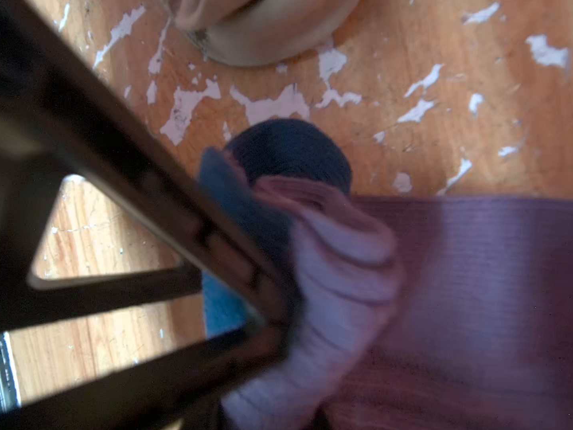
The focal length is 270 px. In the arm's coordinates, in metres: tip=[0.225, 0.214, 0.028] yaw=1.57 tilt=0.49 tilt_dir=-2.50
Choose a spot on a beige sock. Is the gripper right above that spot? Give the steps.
Beige sock: pixel (260, 22)
Where the gripper would land: (264, 339)
Gap right in the image ≈ 0.003 m
Gap up in the image ≈ 0.108 m
Image right, in the arm's axes = (cos(yaw), sin(yaw)) = (cos(1.57), sin(1.57)) = (0.001, 1.000)
Image up, in the arm's axes = (-sin(yaw), cos(yaw)) = (-1.000, 0.001)
Move = gap right × image right + gap up × image up = 0.003 × (0.001, 1.000) + 0.108 × (-1.000, 0.001) = (-0.108, 0.003) m
Target = tip + move = (0.225, 0.214) + (-0.108, 0.003) = (0.117, 0.217) m
Distance to move = √((-0.108)² + 0.003²) = 0.108 m
Lined up (within 0.02 m)? 0.108 ≥ 0.02, so no
